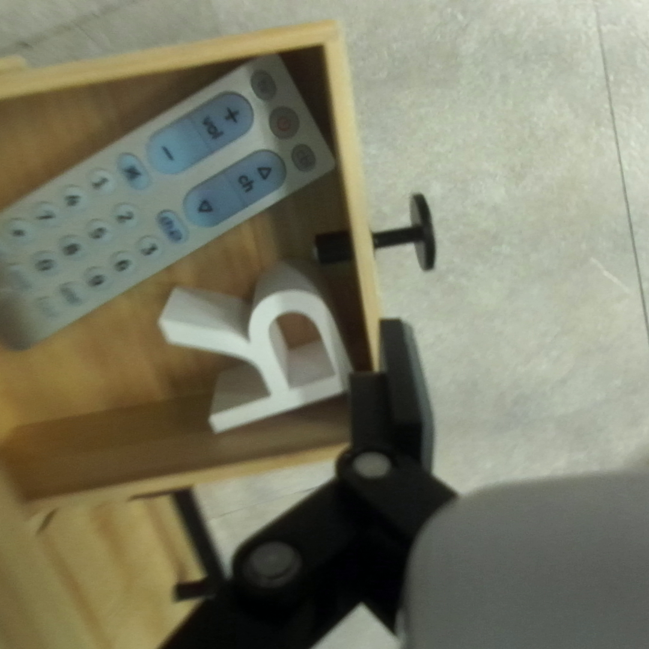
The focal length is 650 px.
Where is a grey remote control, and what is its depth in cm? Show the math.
Pixel: (135, 199)
Edge pixels: (100, 151), (167, 266)
Size in the image = √((167 − 100)² + (266 − 151)²) = 133 px
Real size ≈ 4.7 cm
Distance from the camera = focal length × real size ÷ size in the image = 650 × 4.7 ÷ 133 = 23.0 cm
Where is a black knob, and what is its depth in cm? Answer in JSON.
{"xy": [423, 233], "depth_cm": 24.9}
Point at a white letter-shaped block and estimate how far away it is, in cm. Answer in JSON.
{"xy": [268, 348], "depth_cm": 25.0}
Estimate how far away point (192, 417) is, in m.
0.28
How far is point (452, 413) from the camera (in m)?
0.41
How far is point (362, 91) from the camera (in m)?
0.32
